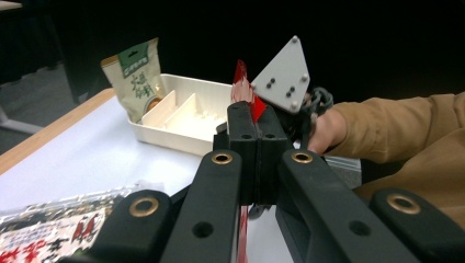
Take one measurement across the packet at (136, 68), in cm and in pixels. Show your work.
Actual span ≈ 12.3 cm
Edges: (127, 48), (153, 105)
Apparent span = √((153 - 127)² + (105 - 48)²) = 63 px
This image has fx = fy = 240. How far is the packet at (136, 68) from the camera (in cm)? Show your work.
Distance = focal length · actual span / apparent span = 240 · 12.3 / 63 = 46.9 cm
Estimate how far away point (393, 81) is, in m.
0.815
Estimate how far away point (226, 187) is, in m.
0.064
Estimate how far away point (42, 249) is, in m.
0.284
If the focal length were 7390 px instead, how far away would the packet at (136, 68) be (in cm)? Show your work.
Distance = focal length · actual span / apparent span = 7390 · 12.3 / 63 = 1442.8 cm
